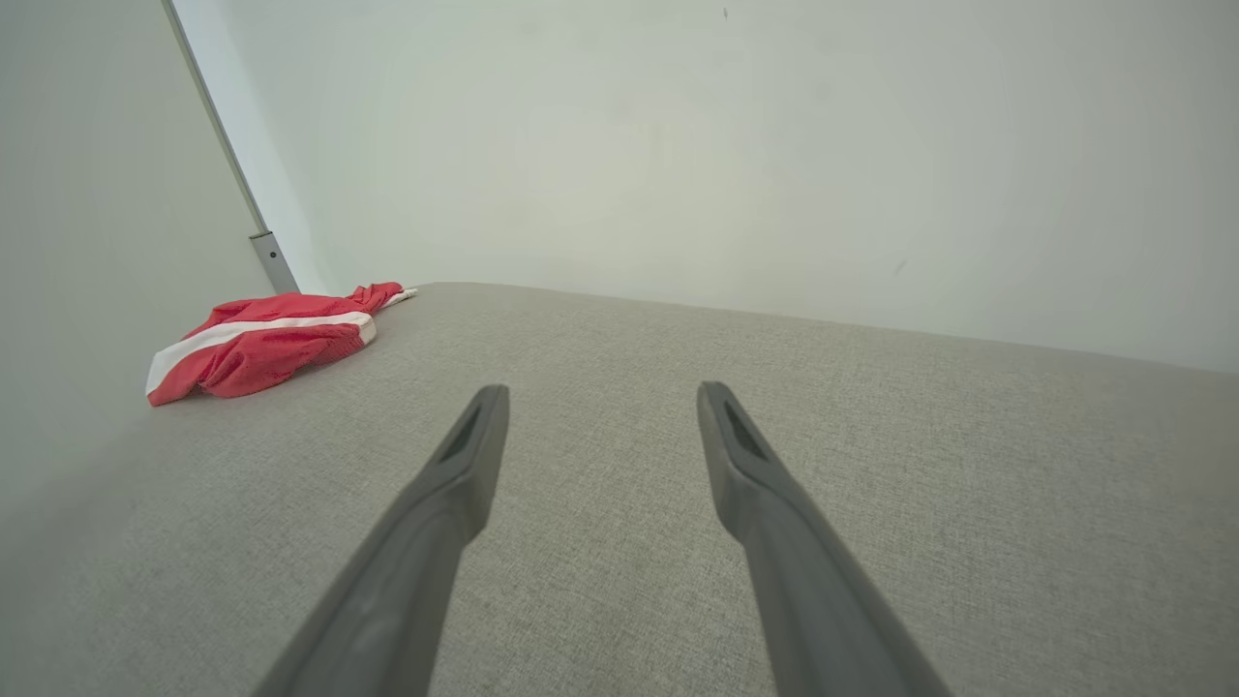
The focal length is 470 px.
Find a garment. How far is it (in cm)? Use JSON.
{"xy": [260, 343], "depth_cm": 37.2}
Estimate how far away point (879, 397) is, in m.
0.276
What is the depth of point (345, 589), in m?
0.060
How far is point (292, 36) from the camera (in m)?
0.776
